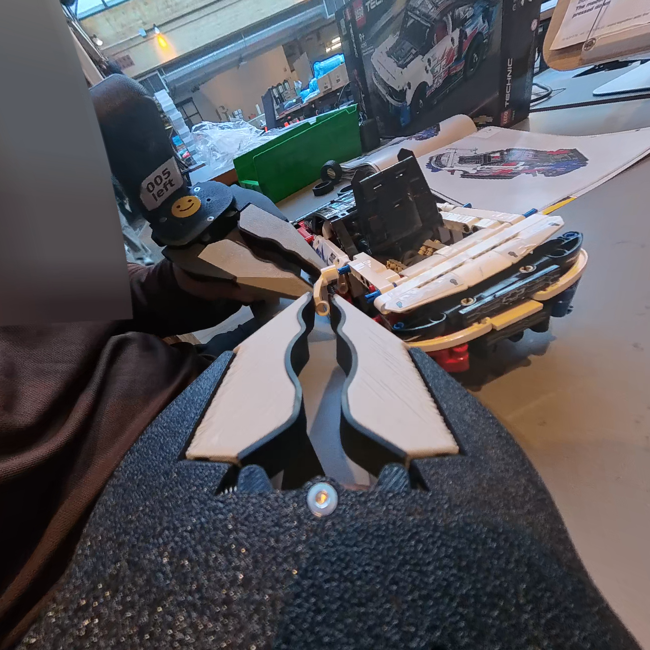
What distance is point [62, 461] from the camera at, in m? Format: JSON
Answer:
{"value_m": 0.175}
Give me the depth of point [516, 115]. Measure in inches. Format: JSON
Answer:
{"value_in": 17.8}
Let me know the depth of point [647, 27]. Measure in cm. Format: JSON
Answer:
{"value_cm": 31.2}
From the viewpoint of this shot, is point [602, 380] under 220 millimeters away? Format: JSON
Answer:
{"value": true}
